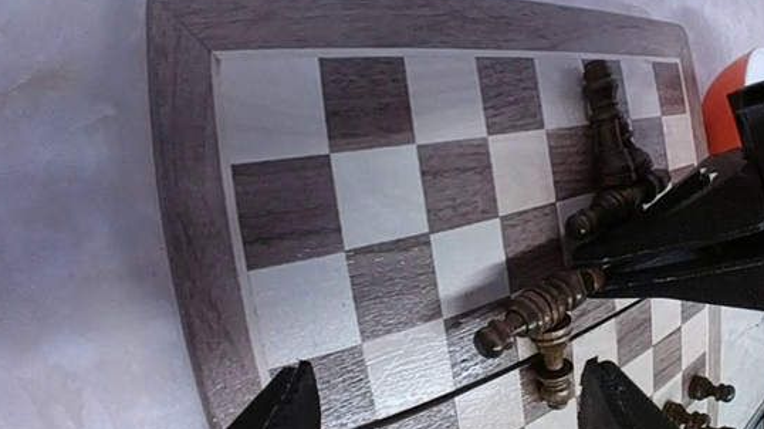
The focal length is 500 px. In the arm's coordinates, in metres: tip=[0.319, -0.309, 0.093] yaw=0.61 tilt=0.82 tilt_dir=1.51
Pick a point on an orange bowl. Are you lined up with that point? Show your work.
Orange bowl: at (757, 66)
Spot straight below the gripper: (338, 335)
Offset right in the image ≈ 0.278 m
Offset up in the image ≈ 0.128 m
Image right, in the arm's axes = (cos(yaw), sin(yaw)) = (cos(0.61), sin(0.61)) = (0.820, 0.573)
Image up, in the arm's axes = (-sin(yaw), cos(yaw)) = (-0.573, 0.820)
Move = offset right · image right + offset up · image up = 0.278 · (0.820, 0.573) + 0.128 · (-0.573, 0.820) = (0.155, 0.264) m
Goal = tip + move = (0.319, -0.309) + (0.155, 0.264) = (0.474, -0.045) m
Distance to move = √(0.155² + 0.264²) = 0.306 m
Lined up (within 0.02 m)? 0.306 ≥ 0.02, so no
